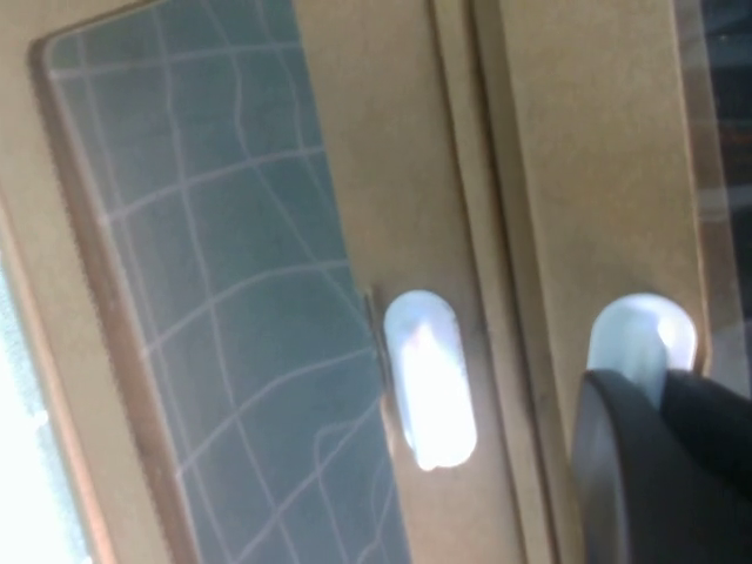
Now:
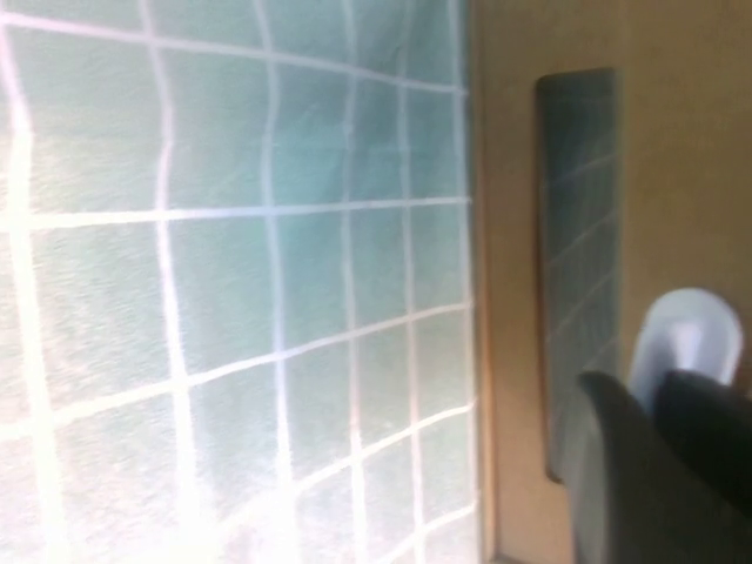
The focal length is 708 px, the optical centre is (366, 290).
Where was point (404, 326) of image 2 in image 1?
out of view
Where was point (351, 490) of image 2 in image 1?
out of view
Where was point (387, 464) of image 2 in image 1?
out of view
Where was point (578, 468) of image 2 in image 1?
on the gripper
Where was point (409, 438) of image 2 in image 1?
out of view
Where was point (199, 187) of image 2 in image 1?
out of view
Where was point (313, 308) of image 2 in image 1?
out of view
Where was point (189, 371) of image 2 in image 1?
out of view
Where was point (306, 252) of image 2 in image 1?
out of view
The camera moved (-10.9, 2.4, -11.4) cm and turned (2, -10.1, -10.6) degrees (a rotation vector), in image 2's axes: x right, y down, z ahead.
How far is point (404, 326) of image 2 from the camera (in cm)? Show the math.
In image 1: out of view, so can't triangulate
Depth by eye ~ 29.1 cm
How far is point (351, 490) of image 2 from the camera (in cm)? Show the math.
In image 1: out of view, so can't triangulate
Depth by eye ~ 26.7 cm
